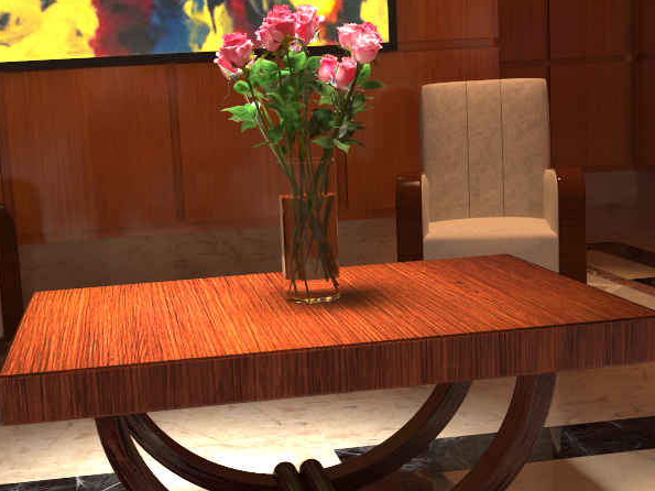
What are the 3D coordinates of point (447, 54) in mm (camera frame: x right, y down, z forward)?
(579, -928, 4795)

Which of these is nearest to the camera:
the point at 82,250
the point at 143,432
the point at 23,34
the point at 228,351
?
the point at 228,351

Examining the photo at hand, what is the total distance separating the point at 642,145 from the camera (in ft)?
24.1

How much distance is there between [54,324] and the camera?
189cm

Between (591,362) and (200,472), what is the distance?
35.3 inches

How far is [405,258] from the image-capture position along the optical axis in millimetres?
3991

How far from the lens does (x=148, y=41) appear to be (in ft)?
14.5

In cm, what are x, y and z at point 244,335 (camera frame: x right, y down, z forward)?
(-15, 16, 175)

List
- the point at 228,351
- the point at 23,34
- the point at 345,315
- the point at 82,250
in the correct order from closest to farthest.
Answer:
the point at 228,351 < the point at 345,315 < the point at 23,34 < the point at 82,250

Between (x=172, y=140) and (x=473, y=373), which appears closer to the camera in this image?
(x=473, y=373)

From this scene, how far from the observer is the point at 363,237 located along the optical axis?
488 centimetres

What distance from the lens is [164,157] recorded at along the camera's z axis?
457 cm

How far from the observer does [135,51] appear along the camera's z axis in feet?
14.5

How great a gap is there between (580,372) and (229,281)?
1499 mm

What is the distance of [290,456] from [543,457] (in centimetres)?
65

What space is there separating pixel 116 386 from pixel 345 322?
0.46m

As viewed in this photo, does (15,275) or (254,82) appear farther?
(15,275)

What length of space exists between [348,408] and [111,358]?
146 cm

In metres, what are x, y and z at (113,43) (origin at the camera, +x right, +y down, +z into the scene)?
(-0.97, -0.92, 4.39)

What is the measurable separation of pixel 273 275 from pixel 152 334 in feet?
1.86

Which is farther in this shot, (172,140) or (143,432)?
(172,140)

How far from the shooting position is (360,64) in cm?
183

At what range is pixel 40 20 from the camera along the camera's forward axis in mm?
4302
